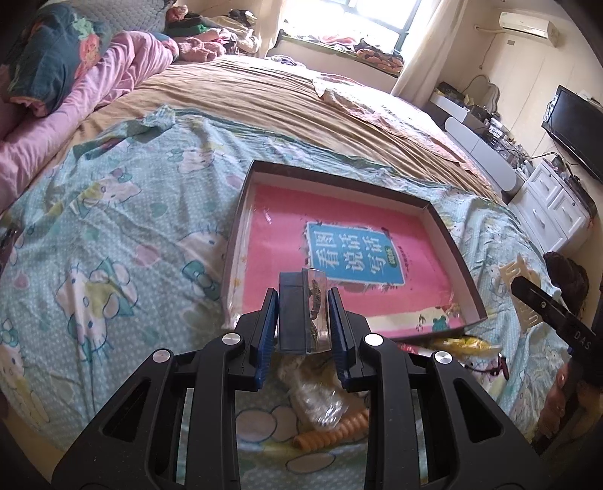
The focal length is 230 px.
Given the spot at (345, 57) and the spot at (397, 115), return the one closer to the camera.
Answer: The spot at (397, 115)
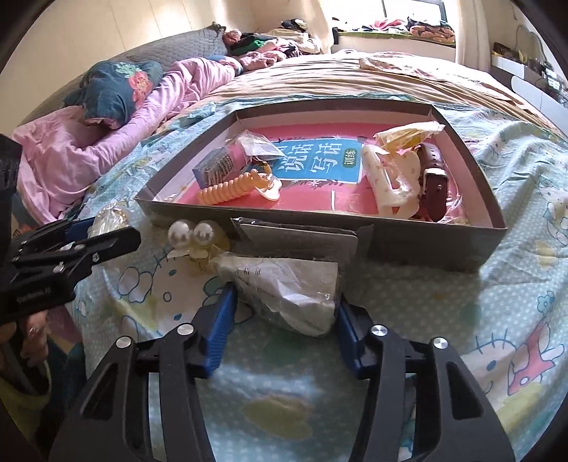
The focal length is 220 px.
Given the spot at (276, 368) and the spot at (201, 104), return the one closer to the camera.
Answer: The spot at (276, 368)
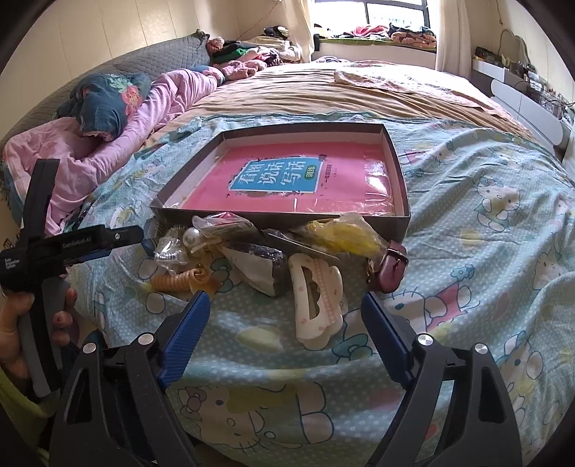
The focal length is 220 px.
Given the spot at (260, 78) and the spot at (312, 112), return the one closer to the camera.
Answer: The spot at (312, 112)
